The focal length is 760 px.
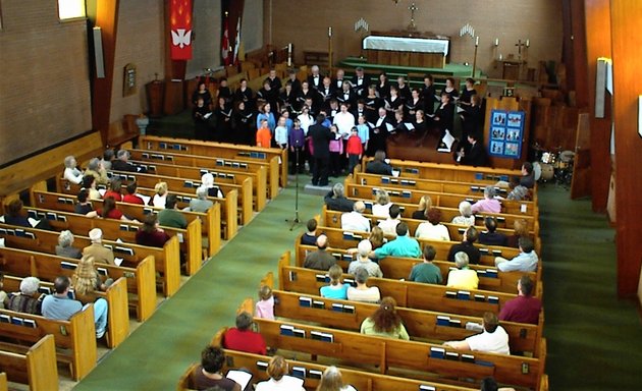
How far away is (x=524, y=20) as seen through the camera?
886 inches

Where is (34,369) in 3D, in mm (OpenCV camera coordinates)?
(-2556, 1548, 6781)

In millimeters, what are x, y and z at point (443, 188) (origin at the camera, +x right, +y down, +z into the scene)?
(1961, -106, 12156)

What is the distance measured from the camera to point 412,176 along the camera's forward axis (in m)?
13.0

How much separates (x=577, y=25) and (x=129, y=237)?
984cm

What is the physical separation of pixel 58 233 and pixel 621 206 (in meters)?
7.17

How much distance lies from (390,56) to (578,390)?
1525 centimetres

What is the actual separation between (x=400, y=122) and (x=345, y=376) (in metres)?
9.01

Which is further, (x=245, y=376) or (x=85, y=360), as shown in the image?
(x=85, y=360)

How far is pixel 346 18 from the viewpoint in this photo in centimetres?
2392

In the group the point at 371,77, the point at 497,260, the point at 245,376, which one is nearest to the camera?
the point at 245,376

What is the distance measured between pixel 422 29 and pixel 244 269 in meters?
14.9

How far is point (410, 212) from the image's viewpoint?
36.4 ft

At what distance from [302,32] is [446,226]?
15.5m

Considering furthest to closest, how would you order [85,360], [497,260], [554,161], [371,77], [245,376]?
[371,77]
[554,161]
[497,260]
[85,360]
[245,376]

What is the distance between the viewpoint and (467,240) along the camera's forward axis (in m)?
8.98

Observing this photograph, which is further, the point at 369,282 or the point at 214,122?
the point at 214,122

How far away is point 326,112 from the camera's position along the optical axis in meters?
15.3

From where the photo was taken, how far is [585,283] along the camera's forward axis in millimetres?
10406

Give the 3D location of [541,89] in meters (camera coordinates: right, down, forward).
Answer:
(5.16, -2.49, 17.81)

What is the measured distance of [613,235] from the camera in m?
12.2

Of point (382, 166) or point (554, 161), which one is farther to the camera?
point (554, 161)

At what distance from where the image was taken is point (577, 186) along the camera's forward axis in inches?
548
